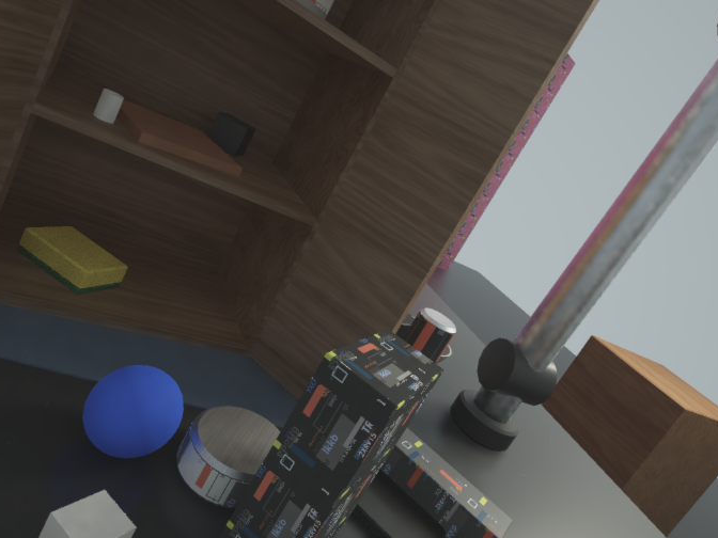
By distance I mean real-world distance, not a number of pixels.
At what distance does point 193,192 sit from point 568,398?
1.601 metres

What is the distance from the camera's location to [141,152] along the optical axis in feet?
1.544

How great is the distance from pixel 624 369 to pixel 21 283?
172.6 centimetres

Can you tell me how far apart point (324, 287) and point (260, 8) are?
35.0cm

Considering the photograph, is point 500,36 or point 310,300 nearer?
point 500,36

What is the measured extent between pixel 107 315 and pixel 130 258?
14.7cm

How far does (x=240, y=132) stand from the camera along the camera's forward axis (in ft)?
2.042

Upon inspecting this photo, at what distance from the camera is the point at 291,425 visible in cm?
34.0

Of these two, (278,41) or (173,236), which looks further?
(173,236)

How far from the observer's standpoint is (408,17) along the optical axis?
1.750 ft

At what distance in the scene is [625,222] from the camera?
0.626m

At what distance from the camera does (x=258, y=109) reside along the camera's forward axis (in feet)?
2.261

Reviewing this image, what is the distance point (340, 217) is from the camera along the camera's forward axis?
0.553 m

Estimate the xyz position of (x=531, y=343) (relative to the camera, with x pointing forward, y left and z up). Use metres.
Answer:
(0.686, -0.232, -0.100)

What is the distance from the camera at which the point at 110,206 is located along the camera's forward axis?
0.681 meters

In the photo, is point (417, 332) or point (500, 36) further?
point (417, 332)

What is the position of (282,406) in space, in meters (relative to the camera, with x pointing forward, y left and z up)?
(0.558, 0.080, -0.145)
